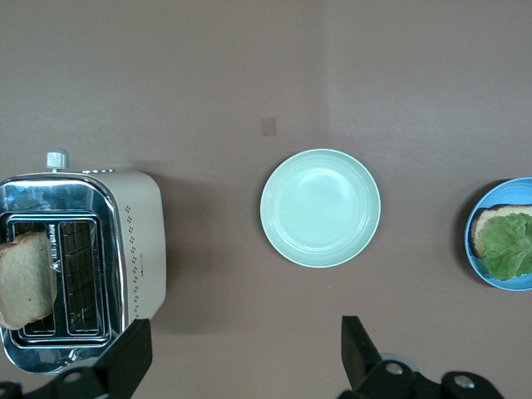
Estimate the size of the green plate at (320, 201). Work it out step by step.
Real size ≈ 19.8 cm
Edge pixels: (260, 208), (380, 208)
Size in the image = 380 - 260 = 120 px
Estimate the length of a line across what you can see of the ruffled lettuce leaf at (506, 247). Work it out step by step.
Real size ≈ 10.4 cm
Edge pixels: (506, 216), (506, 279)
Size in the image = 279 - 216 = 63 px
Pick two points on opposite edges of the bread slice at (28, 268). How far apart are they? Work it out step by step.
Real size ≈ 10.2 cm
Edge pixels: (28, 233), (28, 322)
Size in the image = 322 - 233 = 89 px
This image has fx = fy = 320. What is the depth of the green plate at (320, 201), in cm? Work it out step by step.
Distance = focal length × real size / size in the image = 320 × 19.8 / 120 = 52.8 cm
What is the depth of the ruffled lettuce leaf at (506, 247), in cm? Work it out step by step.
Distance = focal length × real size / size in the image = 320 × 10.4 / 63 = 52.8 cm
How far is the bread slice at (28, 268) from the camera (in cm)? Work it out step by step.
Distance = focal length × real size / size in the image = 320 × 10.2 / 89 = 36.7 cm
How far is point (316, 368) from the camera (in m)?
0.59
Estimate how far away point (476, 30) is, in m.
0.52
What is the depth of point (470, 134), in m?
0.54
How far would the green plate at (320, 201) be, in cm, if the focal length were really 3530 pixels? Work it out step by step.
Distance = focal length × real size / size in the image = 3530 × 19.8 / 120 = 582.5 cm
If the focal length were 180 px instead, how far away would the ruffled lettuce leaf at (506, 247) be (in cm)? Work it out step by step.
Distance = focal length × real size / size in the image = 180 × 10.4 / 63 = 29.7 cm
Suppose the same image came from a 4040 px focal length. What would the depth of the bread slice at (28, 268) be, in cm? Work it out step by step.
Distance = focal length × real size / size in the image = 4040 × 10.2 / 89 = 463.0 cm
